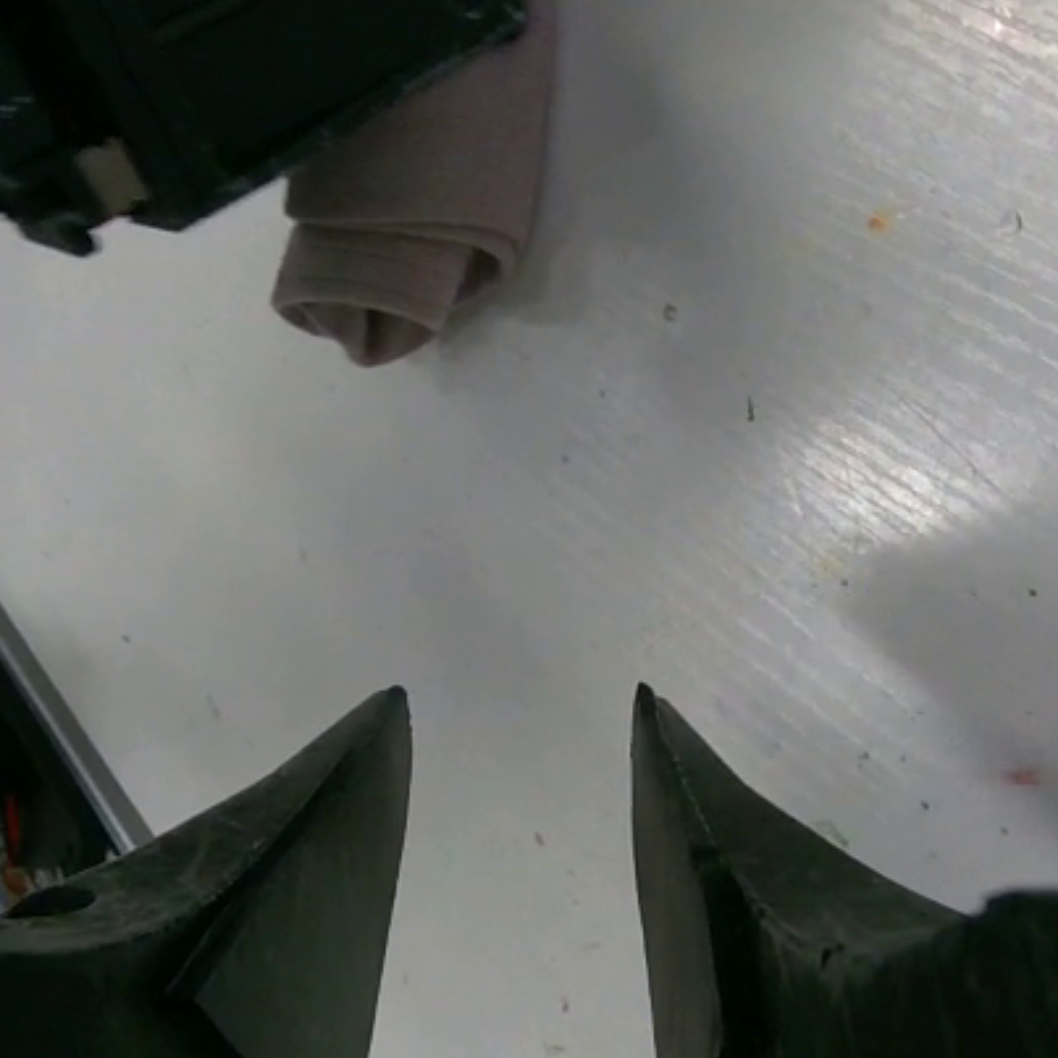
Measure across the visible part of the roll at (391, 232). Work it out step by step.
True size ≈ 7.3 cm
Edges: (289, 322), (552, 92)
Apparent size = √((552 − 289)² + (322 − 92)²) = 349 px
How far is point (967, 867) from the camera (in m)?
0.175
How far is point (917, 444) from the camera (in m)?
0.169
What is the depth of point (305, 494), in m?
0.291
